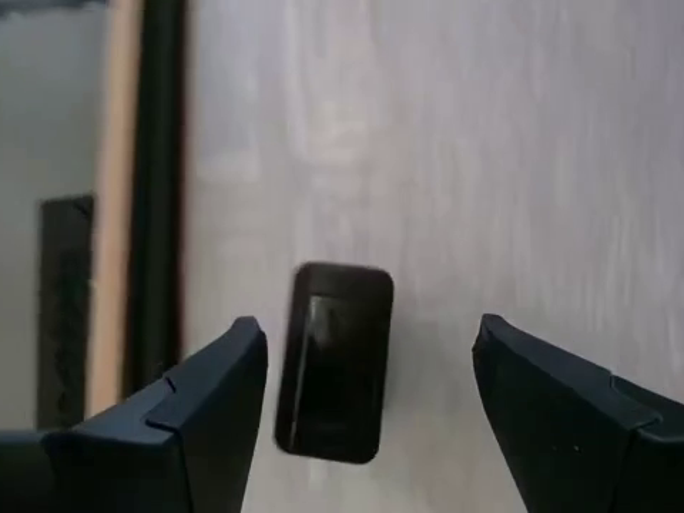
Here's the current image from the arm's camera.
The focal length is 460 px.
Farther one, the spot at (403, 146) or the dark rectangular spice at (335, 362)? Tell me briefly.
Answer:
The spot at (403, 146), by depth.
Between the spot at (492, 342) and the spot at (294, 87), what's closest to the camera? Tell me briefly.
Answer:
The spot at (492, 342), it seems.
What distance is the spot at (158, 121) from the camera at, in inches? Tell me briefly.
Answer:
9.4 inches.
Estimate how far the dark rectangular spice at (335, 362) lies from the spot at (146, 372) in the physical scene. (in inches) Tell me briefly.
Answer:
Somewhere around 4.8 inches.
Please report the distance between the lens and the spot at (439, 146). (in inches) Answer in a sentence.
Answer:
The spot at (439, 146) sits about 9.4 inches away.
